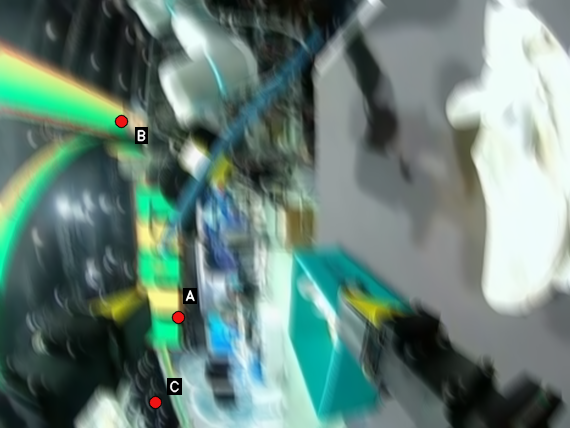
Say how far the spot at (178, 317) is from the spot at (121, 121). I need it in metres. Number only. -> 5.12
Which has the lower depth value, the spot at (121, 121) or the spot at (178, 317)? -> spot at (121, 121)
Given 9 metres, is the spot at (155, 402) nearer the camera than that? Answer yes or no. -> yes
